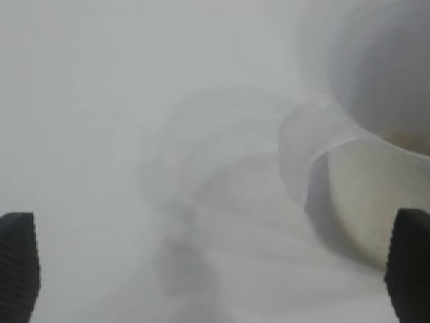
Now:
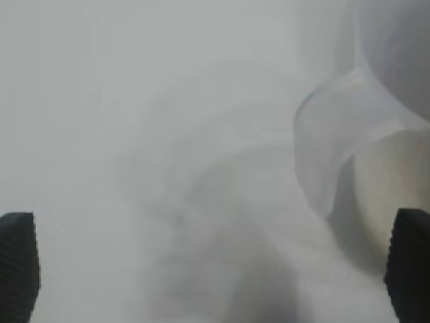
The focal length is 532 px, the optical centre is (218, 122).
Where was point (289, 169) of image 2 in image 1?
[276, 174]
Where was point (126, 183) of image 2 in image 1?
[141, 186]
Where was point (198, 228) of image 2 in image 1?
[202, 222]
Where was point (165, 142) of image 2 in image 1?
[174, 153]
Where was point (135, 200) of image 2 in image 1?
[149, 200]
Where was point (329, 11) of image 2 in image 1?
[311, 43]
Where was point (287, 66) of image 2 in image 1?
[275, 89]
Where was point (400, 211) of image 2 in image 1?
on the gripper
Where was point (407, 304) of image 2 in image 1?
on the gripper
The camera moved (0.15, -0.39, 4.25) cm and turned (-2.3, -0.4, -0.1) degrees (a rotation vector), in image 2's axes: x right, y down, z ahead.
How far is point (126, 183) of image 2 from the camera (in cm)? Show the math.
In image 1: (141, 186)
Lens distortion: small
Corrected for the turn = (141, 186) rotated by (2.3, 0.4, 0.1) degrees = (145, 164)
Parallax in x = 145 - 126 = 19 px
Pixels from centre = 145 - 218 = -73 px
Depth = (focal length × move right - pixels from centre × move ahead) / parallax = (532 × 0.15 - (-73) × 4.25) / 19 = (79.8 - (-310.25)) / 19 = 390.05 / 19 = 20.5 cm
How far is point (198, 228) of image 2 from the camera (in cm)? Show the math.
In image 1: (202, 222)
Lens distortion: small
Corrected for the turn = (202, 222) rotated by (2.3, 0.4, 0.1) degrees = (206, 200)
Parallax in y = 200 - 228 = -28 px
Pixels from centre = 200 - 122 = 78 px
Depth = (focal length × move down - pixels from centre × move ahead) / parallax = (532 × (-0.39) - 78 × 4.25) / (-28) = (-207.48 - 331.5) / (-28) = -538.98 / (-28) = 19.2 cm
